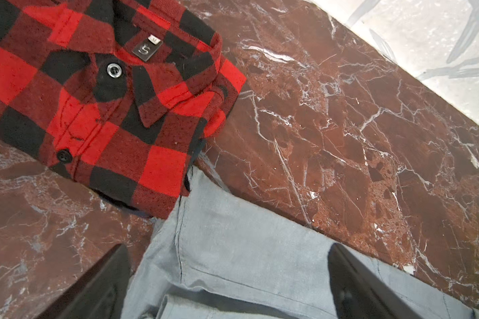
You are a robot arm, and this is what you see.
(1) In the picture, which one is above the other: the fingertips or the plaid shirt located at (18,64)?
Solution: The plaid shirt located at (18,64) appears above the fingertips in the picture.
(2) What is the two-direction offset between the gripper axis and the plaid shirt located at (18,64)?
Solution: Move the gripper 18.3 centimetres left and 4.6 centimetres up.
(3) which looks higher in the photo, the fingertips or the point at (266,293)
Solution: In the photo, the fingertips appear higher than the point at (266,293).
